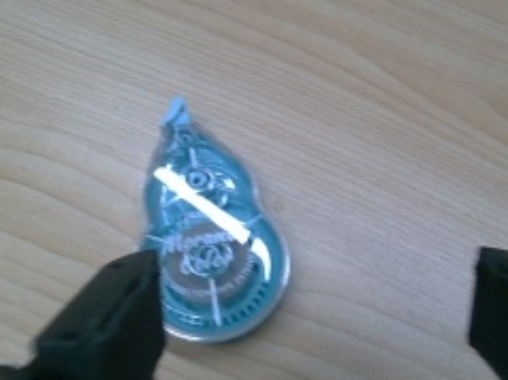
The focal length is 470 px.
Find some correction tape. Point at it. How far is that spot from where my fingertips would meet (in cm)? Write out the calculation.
Where the fingertips would meet: at (313, 270), depth ≈ 11.2 cm
Correction tape: at (216, 240), depth ≈ 15.3 cm
Ahead = object depth - fingertip depth = 15.3 - 11.2 = 4.1 cm
Right of the fingertips ≈ -2.9 cm
Down from the fingertips ≈ -0.7 cm
Straight-line distance = sqrt(ahead^2 + right^2 + down^2) = sqrt(4.1^2 + (-2.9)^2 + (-0.7)^2) = 5.1 cm
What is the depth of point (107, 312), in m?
0.07
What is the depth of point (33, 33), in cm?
20.7
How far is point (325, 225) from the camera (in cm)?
17.3
